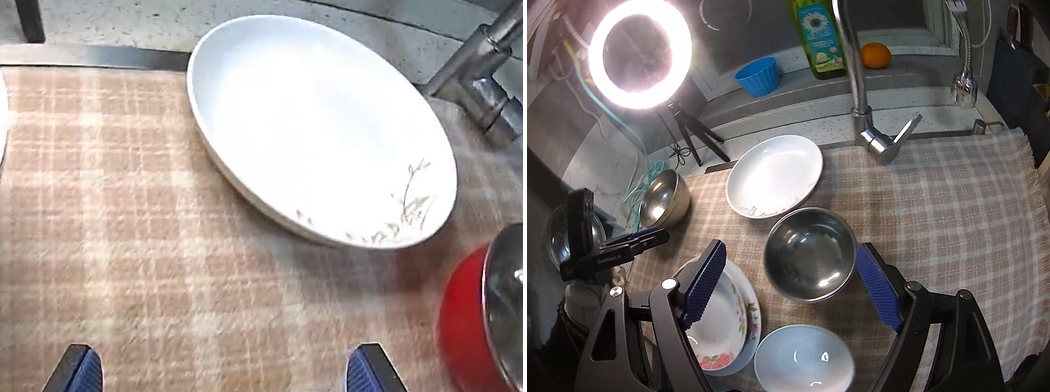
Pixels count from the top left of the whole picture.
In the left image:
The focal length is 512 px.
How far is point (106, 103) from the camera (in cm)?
27.9
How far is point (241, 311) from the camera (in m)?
0.243
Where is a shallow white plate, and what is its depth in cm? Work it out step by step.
Location: (318, 127)
Edge pixels: (201, 39), (439, 229)
Size in pixels = √((439 − 201)² + (229 − 39)²) = 305 px
True size ≈ 18.0 cm
Depth = focal length × true size ÷ size in pixels = 512 × 18.0 ÷ 305 = 30.2 cm
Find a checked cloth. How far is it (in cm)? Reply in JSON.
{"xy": [136, 252], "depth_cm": 24.0}
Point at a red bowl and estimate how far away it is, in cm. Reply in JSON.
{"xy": [518, 318], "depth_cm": 28.0}
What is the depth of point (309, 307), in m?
0.257
